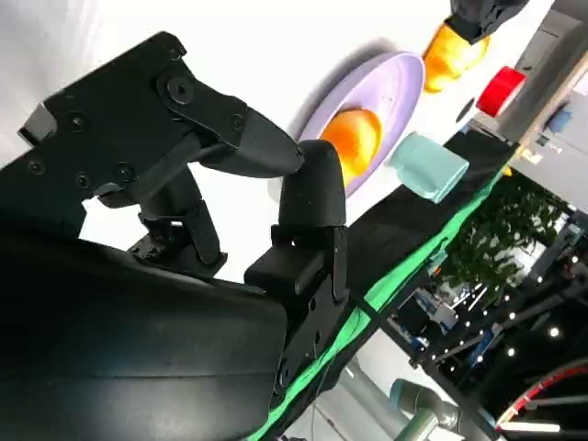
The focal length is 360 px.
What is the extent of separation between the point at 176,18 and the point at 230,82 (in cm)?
5.4

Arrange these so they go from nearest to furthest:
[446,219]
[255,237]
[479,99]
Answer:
[255,237] < [479,99] < [446,219]

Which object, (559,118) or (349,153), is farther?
(559,118)

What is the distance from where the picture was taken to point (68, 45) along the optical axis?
142 mm

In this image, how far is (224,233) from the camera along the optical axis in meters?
0.343

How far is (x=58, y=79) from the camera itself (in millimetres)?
148

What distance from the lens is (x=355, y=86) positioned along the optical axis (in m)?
0.280

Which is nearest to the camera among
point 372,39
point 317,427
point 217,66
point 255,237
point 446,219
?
point 217,66

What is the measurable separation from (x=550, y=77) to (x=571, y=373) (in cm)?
464.8

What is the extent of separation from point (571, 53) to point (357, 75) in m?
1.840

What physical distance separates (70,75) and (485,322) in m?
5.740

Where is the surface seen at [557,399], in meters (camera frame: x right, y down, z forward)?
(3.375, 2.259, 4.580)

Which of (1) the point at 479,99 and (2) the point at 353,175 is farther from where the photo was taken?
(1) the point at 479,99

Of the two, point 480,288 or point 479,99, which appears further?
point 480,288

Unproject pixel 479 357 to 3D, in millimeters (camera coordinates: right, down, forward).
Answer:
(2533, 1843, 4897)

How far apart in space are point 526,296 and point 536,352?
765mm

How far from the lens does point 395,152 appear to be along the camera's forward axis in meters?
0.553

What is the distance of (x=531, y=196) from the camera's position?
12.814 feet

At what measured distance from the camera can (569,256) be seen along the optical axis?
4698 millimetres

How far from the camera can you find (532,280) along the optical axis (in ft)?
15.379

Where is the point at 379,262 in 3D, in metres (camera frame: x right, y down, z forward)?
(0.230, 0.104, 0.971)

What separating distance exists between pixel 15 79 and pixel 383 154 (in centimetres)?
38.0

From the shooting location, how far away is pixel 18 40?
0.130 m
